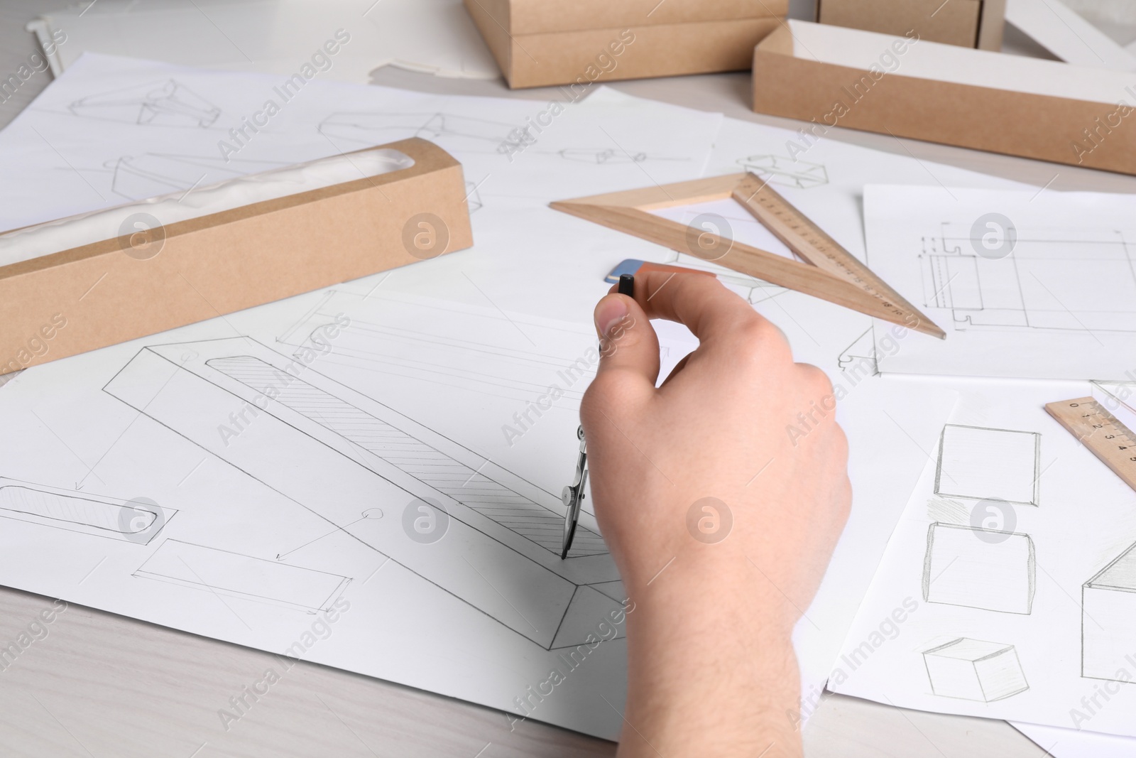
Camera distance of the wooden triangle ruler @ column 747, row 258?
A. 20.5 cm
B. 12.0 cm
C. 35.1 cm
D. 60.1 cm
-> D
